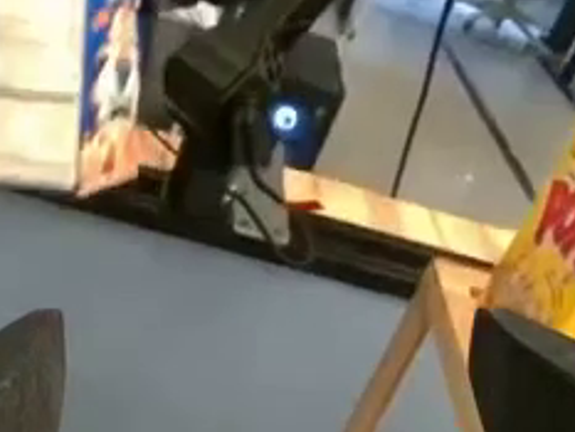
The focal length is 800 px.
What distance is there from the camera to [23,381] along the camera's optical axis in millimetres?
84

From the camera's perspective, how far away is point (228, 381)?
1.824ft

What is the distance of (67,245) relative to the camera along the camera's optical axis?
0.620 meters

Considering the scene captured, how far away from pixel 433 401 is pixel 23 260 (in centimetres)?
32.6

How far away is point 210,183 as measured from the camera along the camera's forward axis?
66.9 cm

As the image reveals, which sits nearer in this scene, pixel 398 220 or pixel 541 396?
pixel 541 396

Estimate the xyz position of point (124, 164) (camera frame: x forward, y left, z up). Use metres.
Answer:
(0.311, 0.065, 0.020)

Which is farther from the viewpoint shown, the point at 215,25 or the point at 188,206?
the point at 188,206

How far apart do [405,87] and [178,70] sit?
10.049 ft

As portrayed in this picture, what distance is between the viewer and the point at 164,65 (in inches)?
24.38

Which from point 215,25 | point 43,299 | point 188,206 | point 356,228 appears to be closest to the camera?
point 43,299

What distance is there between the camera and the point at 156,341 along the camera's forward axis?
0.564 meters

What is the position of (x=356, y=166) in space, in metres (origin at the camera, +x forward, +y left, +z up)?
(2.736, -0.222, 0.167)

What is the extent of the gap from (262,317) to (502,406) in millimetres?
536

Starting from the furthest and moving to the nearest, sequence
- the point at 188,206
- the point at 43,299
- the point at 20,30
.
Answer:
the point at 188,206 → the point at 43,299 → the point at 20,30

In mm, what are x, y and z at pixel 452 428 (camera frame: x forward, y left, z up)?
(599, -119, -155)

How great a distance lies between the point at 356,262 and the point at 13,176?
47.2 cm

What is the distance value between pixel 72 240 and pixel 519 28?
407.9 cm

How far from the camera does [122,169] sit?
0.309 m

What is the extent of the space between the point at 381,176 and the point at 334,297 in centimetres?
206.4

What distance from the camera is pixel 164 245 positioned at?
66.6 centimetres

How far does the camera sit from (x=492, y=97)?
155.42 inches

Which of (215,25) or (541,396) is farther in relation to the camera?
(215,25)
